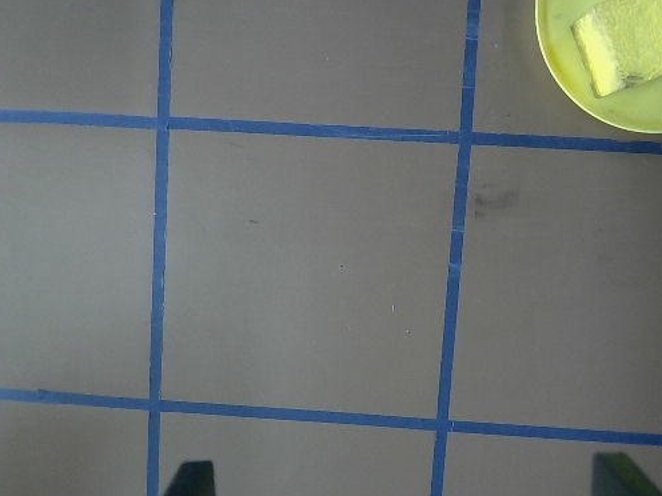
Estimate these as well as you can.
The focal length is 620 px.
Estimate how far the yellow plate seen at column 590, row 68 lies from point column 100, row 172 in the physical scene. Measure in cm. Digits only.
39.3
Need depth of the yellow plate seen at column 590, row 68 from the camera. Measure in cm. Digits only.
45.0
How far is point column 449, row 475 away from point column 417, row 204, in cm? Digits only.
23.0
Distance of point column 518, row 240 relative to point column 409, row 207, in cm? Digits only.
9.2
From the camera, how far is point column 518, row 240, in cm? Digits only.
49.0
